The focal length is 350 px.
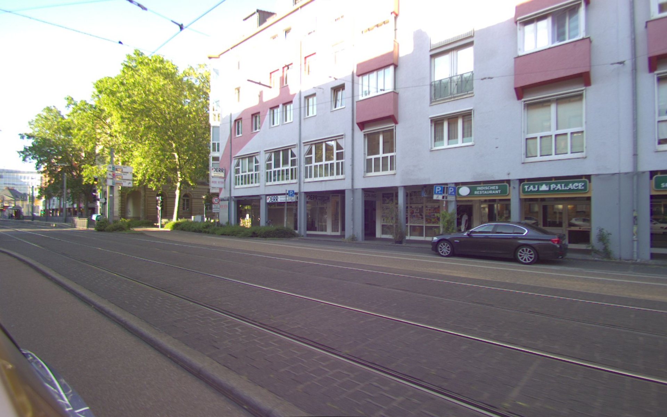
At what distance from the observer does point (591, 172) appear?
13.1 m

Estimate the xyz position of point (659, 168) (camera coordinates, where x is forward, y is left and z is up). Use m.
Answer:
(11.84, -11.30, 1.29)

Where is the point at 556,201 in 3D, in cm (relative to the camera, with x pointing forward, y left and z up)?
(1641, -1080, 27)

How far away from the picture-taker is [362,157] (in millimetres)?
20423

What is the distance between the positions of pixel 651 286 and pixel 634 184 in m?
6.11

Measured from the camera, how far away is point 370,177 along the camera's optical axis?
791 inches

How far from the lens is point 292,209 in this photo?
95.2 ft

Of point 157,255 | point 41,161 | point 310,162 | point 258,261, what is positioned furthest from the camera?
point 41,161

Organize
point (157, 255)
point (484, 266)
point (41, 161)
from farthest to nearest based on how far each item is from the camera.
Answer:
point (41, 161)
point (157, 255)
point (484, 266)

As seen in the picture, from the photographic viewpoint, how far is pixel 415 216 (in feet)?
69.9

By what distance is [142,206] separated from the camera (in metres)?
42.5

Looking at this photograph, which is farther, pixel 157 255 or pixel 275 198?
pixel 275 198

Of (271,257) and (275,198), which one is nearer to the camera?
(271,257)

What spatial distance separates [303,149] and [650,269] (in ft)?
60.5

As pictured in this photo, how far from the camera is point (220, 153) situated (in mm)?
31204

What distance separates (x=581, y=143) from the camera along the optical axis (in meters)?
13.6

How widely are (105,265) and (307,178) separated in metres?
15.9

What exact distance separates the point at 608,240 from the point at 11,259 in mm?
20736

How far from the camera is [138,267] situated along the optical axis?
9.41m

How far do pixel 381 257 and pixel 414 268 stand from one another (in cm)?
344

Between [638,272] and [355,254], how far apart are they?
947 centimetres

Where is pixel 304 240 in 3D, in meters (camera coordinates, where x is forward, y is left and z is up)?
(22.61, 1.56, -2.14)
